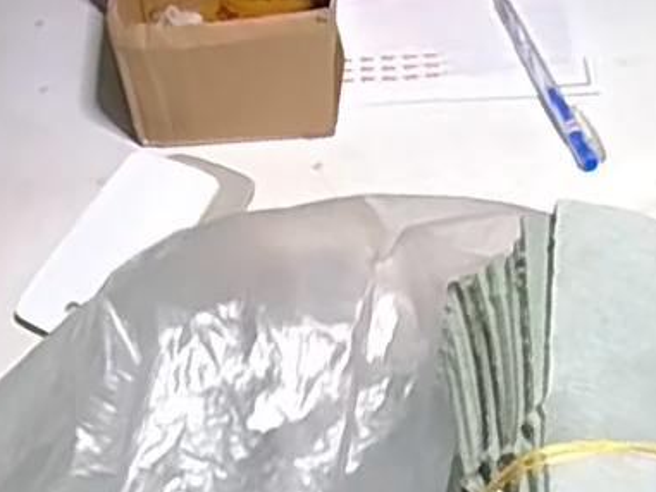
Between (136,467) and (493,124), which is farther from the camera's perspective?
(493,124)

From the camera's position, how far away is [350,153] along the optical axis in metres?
0.533

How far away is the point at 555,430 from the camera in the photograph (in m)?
0.294

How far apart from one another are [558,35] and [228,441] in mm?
366

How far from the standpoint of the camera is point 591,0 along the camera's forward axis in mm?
597

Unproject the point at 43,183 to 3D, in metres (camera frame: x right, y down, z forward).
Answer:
(-0.140, -0.031, 0.529)

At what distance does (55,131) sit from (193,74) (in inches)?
3.91

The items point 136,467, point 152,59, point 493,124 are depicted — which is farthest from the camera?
point 493,124

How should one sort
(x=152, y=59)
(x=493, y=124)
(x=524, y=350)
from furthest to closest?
(x=493, y=124) > (x=152, y=59) > (x=524, y=350)

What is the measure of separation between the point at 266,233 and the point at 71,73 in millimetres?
279

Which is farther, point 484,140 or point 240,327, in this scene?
point 484,140

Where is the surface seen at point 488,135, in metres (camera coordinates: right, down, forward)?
(0.078, -0.054, 0.536)

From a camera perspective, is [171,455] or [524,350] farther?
[524,350]

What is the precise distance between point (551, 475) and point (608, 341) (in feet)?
0.158

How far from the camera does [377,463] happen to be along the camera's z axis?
304mm

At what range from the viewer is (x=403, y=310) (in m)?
0.316

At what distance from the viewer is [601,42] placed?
57.7 cm

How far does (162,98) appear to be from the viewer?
1.673 feet

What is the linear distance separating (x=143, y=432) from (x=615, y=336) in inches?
5.33

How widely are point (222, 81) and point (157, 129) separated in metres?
0.044

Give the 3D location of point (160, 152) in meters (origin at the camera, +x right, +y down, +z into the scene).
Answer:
(-0.082, -0.046, 0.527)

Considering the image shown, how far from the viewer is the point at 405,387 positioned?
31.1 centimetres

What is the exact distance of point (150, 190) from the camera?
1.671ft
